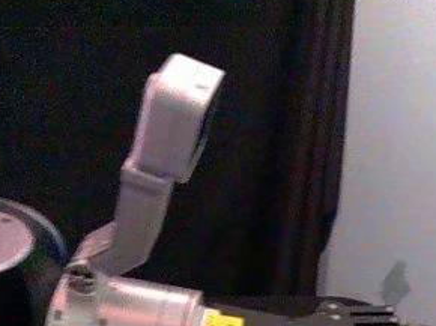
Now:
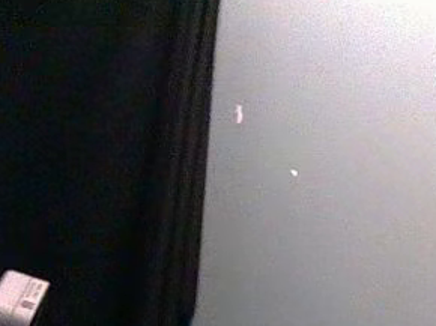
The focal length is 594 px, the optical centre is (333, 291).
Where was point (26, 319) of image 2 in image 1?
[200, 104]
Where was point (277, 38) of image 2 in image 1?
out of view
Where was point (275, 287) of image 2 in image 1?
[435, 174]
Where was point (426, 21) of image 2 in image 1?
out of view
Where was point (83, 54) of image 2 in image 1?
out of view
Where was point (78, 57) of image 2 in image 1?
out of view
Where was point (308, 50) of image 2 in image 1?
out of view
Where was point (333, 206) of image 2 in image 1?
out of view
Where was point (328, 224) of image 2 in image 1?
out of view
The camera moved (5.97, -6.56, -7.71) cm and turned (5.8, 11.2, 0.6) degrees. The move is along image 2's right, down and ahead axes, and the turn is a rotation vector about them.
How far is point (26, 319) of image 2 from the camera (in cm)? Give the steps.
Same point in image 1: (200, 104)
Lens distortion: small
Without the rotation = (200, 104) rotated by (-5.8, -11.2, -0.6) degrees = (74, 161)
Parallax in y = 161 − 319 = -158 px
Pixels from centre = 161 − 291 = -130 px
Depth = (focal length × move down − pixels from centre × move ahead) ÷ parallax = (594 × (-6.56) − (-130) × (-7.71)) ÷ (-158) = (-3896.64 − 1002.3) ÷ (-158) = -4898.94 ÷ (-158) = 31.0 cm
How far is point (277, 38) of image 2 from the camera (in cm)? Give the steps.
Same point in image 1: out of view, so can't triangulate
Estimated depth ≈ 85.7 cm
